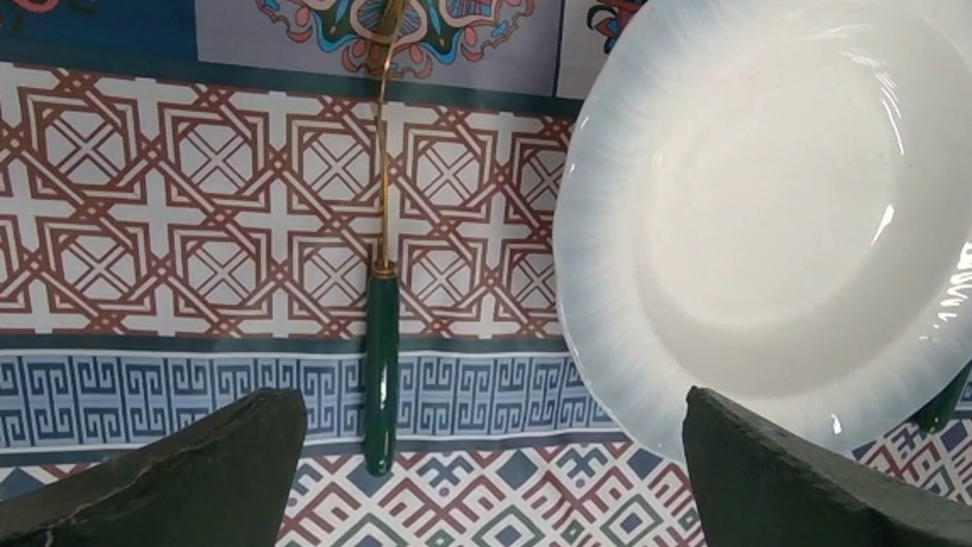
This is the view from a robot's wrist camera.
the green handle at pixel [381, 298] horizontal side vs hand:
left
L/R of the white plate at pixel [788, 226] w.r.t. gripper:
right
TCP approach distance the white plate at pixel [788, 226]:
12.0 cm
measured depth of the green handle at pixel [381, 298]:
23.3 cm
